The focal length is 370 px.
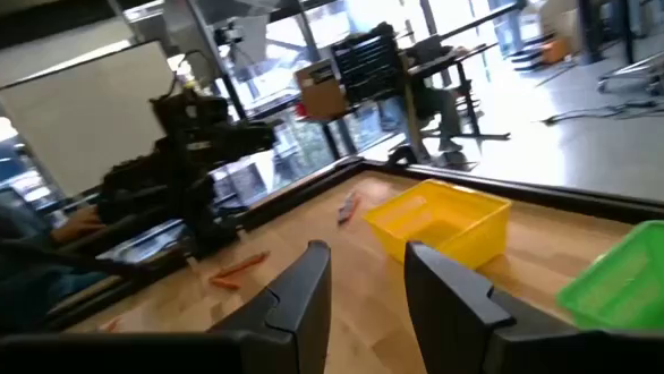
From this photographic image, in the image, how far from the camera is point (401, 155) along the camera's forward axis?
75.5cm

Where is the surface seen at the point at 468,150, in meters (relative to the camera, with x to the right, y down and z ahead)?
(1.174, -0.317, 3.143)

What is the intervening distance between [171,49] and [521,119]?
308.0cm

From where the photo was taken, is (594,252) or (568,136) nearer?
(594,252)

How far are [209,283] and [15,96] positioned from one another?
9.409 feet

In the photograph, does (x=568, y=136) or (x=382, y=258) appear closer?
(x=382, y=258)

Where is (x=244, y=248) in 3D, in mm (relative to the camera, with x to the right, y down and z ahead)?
(-163, 115, 683)

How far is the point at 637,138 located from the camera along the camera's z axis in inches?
87.58

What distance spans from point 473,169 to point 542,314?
2.875 meters

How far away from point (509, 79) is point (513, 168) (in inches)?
102.61

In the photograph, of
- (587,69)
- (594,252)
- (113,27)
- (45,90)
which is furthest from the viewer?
(587,69)

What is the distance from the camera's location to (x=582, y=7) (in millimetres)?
3895

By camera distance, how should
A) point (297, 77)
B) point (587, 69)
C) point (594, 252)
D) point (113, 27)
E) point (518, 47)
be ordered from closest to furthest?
point (594, 252)
point (297, 77)
point (113, 27)
point (587, 69)
point (518, 47)

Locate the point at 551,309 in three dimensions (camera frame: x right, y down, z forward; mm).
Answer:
(184, 103, 301)

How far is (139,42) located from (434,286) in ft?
11.336

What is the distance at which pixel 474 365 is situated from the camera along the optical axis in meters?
0.063

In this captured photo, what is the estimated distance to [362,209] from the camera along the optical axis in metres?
0.650

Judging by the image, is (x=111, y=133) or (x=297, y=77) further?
(x=111, y=133)

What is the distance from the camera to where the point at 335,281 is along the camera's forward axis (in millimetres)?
466

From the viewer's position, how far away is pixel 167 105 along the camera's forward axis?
613 mm

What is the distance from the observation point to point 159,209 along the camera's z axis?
70.9 cm

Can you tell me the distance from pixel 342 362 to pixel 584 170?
2329 millimetres

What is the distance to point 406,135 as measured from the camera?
3.102 metres
